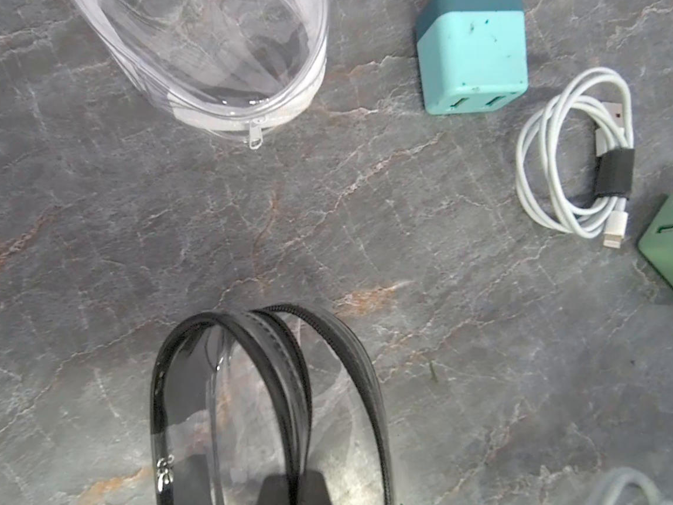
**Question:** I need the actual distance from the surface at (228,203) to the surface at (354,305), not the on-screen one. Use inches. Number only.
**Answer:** 2.9

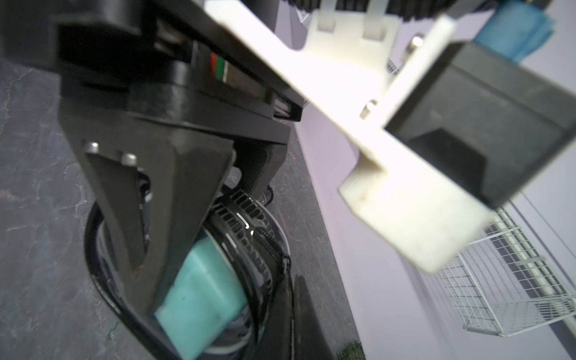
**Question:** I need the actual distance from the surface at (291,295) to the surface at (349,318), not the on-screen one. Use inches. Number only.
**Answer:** 22.5

